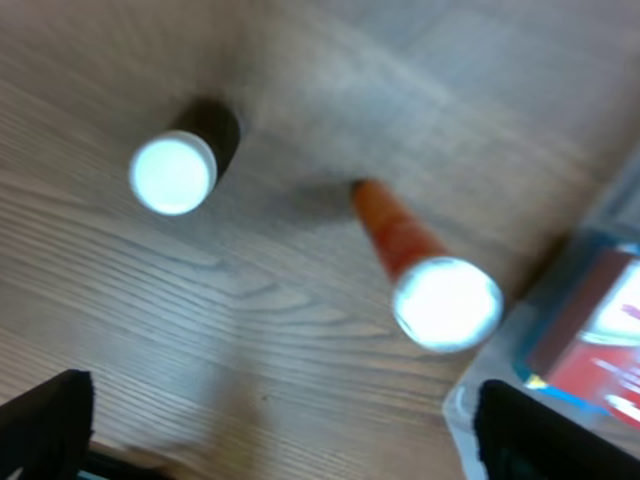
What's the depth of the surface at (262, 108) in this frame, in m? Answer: ~0.259 m
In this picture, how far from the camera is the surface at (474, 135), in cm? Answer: ~27.5 cm
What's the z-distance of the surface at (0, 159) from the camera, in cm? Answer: ~25.5 cm
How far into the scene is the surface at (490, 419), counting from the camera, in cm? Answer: ~9.2 cm
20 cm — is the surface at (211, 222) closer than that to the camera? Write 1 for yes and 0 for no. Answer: 0
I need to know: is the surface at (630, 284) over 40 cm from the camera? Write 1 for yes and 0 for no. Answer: 0
